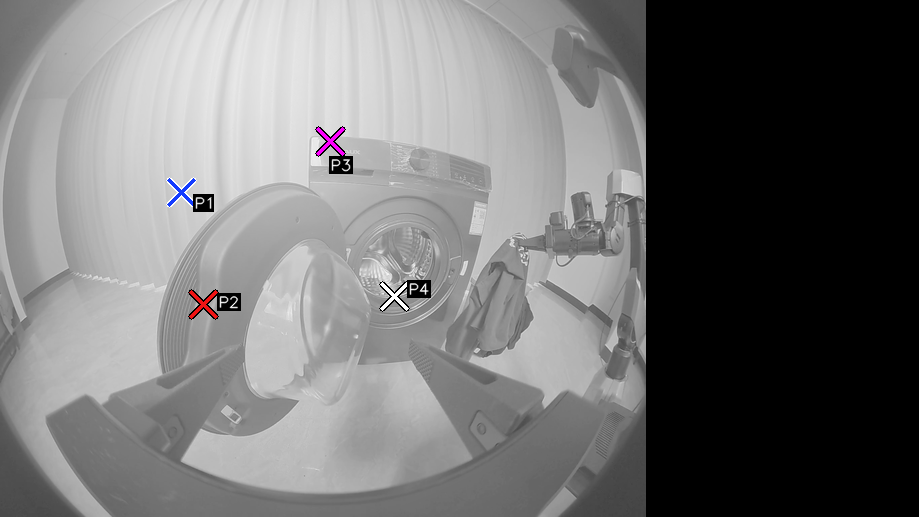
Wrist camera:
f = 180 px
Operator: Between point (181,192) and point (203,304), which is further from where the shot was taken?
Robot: point (181,192)
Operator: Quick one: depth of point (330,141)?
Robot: approximately 407 mm
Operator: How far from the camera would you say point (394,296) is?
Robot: approximately 649 mm
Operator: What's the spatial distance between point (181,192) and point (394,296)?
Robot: approximately 1331 mm
